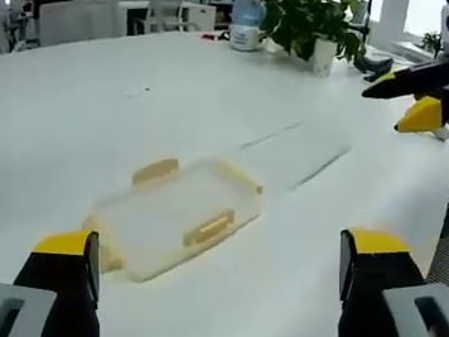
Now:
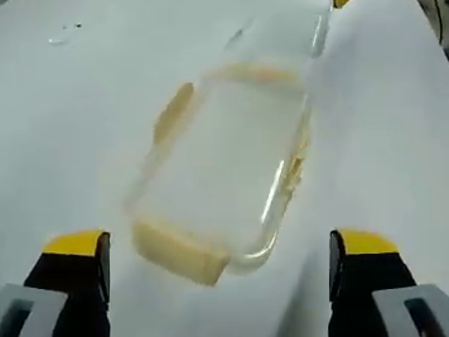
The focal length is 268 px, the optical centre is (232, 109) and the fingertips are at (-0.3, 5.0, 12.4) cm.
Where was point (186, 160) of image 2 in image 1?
[142, 205]
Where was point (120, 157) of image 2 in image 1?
[109, 183]
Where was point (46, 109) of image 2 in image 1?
[91, 133]
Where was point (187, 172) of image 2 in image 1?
[138, 212]
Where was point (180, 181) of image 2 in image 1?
[131, 214]
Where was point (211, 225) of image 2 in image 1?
[129, 246]
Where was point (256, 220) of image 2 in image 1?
[156, 258]
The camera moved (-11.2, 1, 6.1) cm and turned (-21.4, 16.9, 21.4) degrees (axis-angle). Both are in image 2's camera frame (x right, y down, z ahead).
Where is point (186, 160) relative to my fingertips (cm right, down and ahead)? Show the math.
Same point in image 1: (142, 205)
Lens distortion: noticeable, but triangulation still works here
Without the rotation = (142, 205) rotated by (21.4, -16.9, -21.4) degrees = (83, 150)
Parallax in x = 83 - 186 = -103 px
Pixels from centre = 83 - 232 = -149 px
Depth = (focal length · move right - pixels from centre · move ahead) / parallax = (268 · (-11.2) - (-149) · 6.1) / (-103) = (-3001.6 - (-908.9)) / (-103) = -2092.7 / (-103) = 20.3 cm
Right of the camera ≈ -3.6 cm
Down from the camera ≈ 4.0 cm
From the fingertips = (right, down, depth) - fingertips = (-3.6, 4.0, 20.3) - (-0.3, 5.0, 12.4) = (-3.3, -1.0, 7.9) cm
If I closed now, would that point be between the fingertips? no
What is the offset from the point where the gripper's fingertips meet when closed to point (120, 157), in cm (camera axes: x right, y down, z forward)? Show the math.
Same point in image 1: (109, 183)
Lens distortion: noticeable, but triangulation still works here
Without the rotation = (109, 183) rotated by (21.4, -16.9, -21.4) degrees = (33, 147)
Parallax in x = 33 - 120 = -87 px
Pixels from centre = 33 - 232 = -199 px
Depth = (focal length · move right - pixels from centre · move ahead) / parallax = (268 · (-11.2) - (-199) · 6.1) / (-87) = (-3001.6 - (-1213.9)) / (-87) = -1787.7 / (-87) = 20.5 cm
Right of the camera ≈ -9.3 cm
Down from the camera ≈ 3.9 cm
From the fingertips = (right, down, depth) - fingertips = (-9.3, 3.9, 20.5) - (-0.3, 5.0, 12.4) = (-9.0, -1.1, 8.1) cm
If I closed now, would that point be between the fingertips? no
